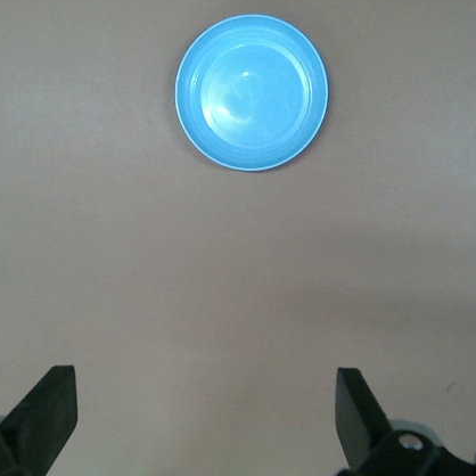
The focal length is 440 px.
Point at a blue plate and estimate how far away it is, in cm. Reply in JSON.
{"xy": [252, 92], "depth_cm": 59.4}
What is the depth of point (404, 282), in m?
0.626
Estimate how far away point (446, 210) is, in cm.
61.1
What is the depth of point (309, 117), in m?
0.586
